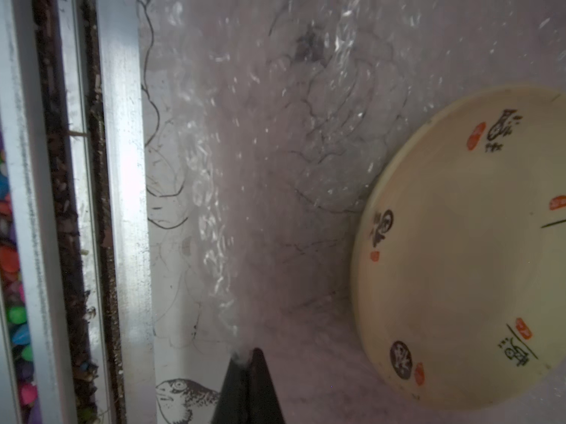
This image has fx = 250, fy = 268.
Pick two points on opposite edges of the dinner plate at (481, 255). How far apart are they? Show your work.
True span: about 15.6 cm
Opposite edges: (474, 408), (489, 89)
Apparent span = sqrt((489 - 474)^2 + (408 - 89)^2) = 319 px
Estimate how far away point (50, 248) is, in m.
0.111
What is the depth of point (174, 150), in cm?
11.0
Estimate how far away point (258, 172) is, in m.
0.118
